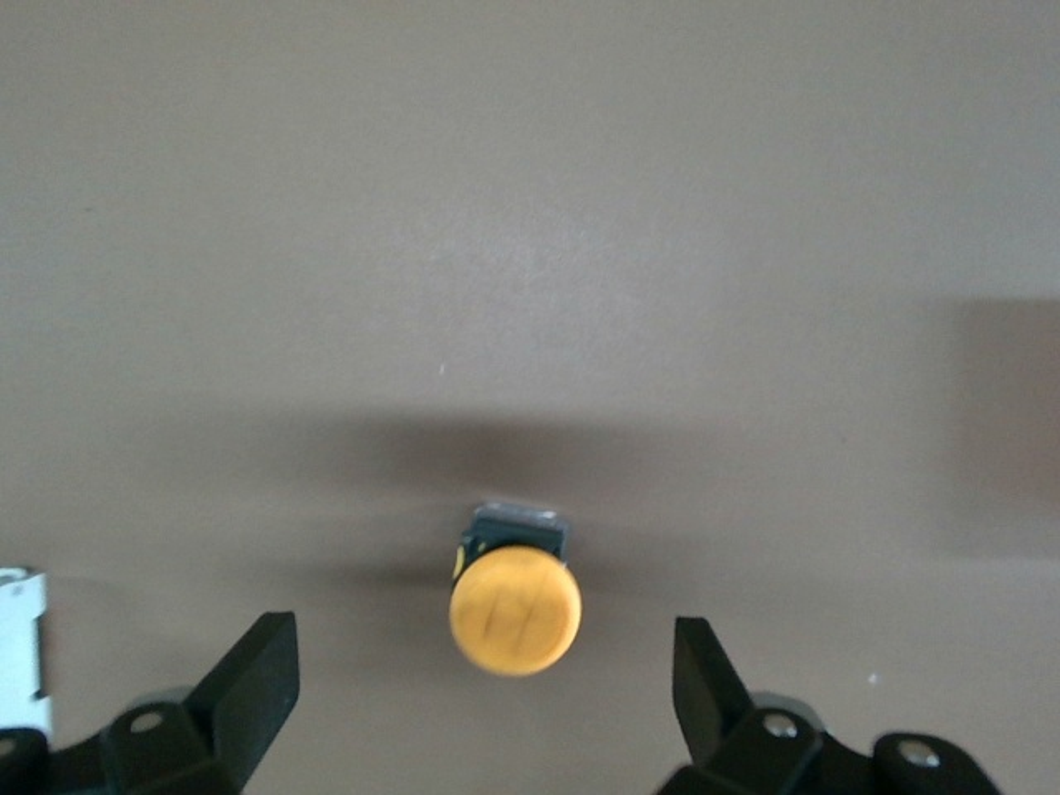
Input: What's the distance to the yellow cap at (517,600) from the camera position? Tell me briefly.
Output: That's 0.189 m.
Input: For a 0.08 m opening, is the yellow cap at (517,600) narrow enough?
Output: Yes.
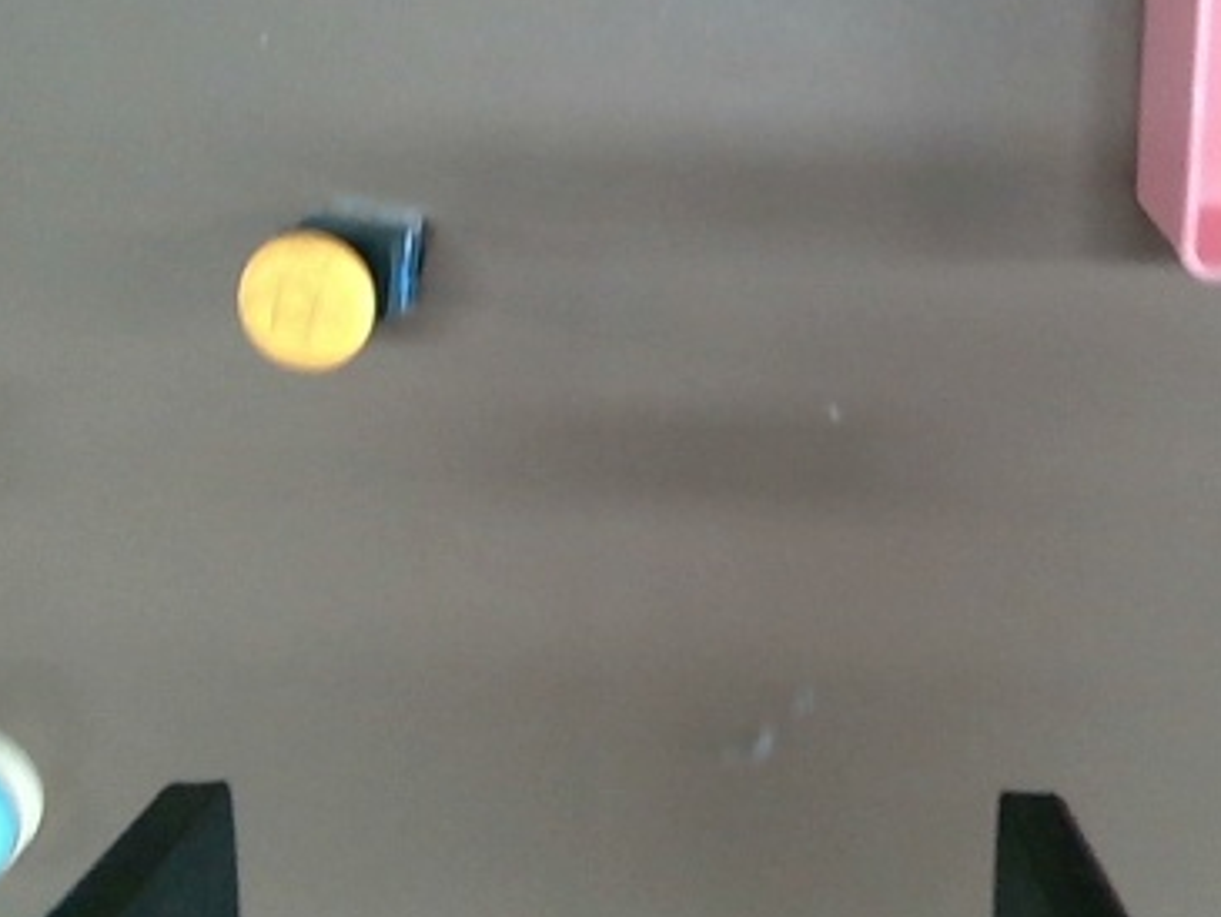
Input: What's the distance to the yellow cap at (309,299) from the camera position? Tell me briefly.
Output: That's 0.368 m.
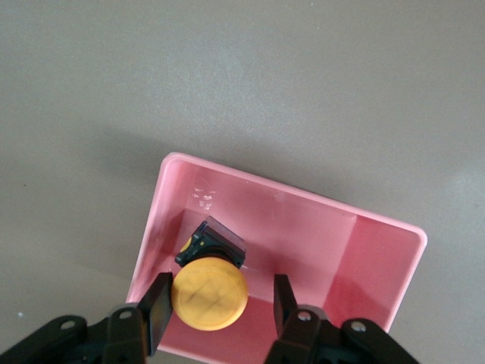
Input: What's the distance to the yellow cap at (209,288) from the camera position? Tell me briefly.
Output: That's 0.148 m.
